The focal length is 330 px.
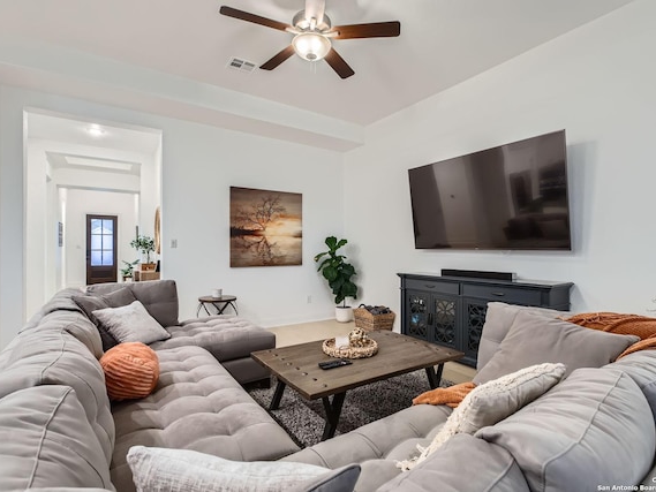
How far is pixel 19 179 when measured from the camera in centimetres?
343

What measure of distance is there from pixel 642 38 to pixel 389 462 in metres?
3.40

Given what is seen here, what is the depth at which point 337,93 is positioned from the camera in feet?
13.1

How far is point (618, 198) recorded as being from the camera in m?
2.56

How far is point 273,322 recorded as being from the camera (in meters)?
4.93

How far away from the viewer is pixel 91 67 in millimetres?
3283

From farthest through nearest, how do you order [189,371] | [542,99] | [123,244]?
1. [123,244]
2. [542,99]
3. [189,371]

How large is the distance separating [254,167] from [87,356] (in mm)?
3785

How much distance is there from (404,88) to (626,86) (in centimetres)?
201

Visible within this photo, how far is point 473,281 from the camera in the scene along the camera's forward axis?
10.6ft

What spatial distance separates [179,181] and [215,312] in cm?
176

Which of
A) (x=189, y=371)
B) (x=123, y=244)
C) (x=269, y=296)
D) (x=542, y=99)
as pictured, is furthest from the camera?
(x=123, y=244)

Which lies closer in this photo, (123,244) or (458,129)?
(458,129)

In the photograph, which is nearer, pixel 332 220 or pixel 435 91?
pixel 435 91

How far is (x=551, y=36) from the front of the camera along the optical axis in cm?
290

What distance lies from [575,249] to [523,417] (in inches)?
106

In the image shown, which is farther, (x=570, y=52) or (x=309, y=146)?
(x=309, y=146)

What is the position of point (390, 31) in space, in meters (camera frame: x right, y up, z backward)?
(0.44, 1.52, -2.35)

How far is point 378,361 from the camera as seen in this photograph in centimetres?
218

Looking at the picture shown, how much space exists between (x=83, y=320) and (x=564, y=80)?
4.06 m

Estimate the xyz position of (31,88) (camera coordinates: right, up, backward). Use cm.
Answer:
(-298, 159, -343)

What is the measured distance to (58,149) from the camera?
564cm

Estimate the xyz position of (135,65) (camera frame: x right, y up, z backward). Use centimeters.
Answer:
(-197, 185, -346)
